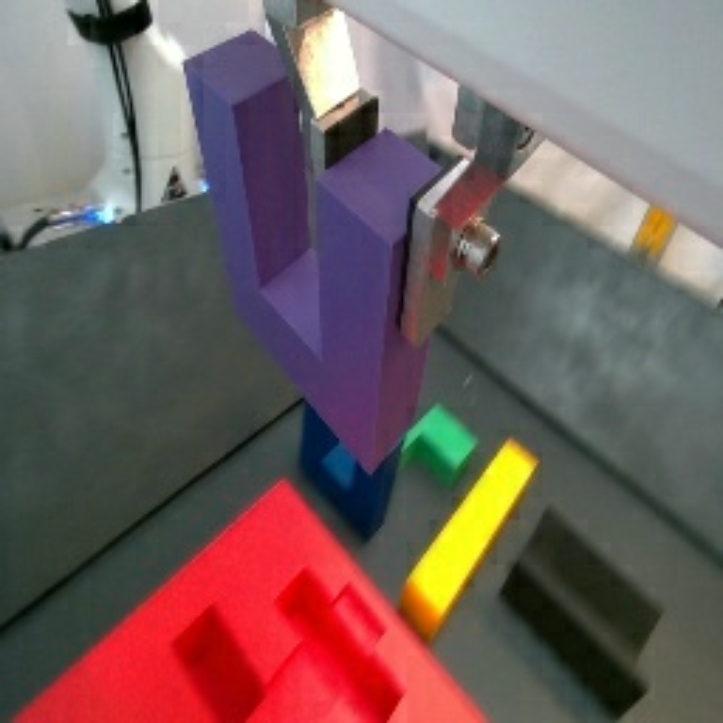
Is pixel (538, 362) more than 80 centimetres from where the picture was taken?
no

How much more depth does pixel (698, 269) have than pixel (360, 337)? Round it. Say it as you would aloud.
forty-eight centimetres

what is distance of pixel (136, 35) to the camera
Round it. Say it as you would aloud.
forty-eight centimetres

Looking at this photo, what's the depth of pixel (498, 40)? Round it. Say it as you would aloud.
seven centimetres

Pixel (521, 134) and pixel (413, 608): which one is nearer to the camera?
pixel (521, 134)

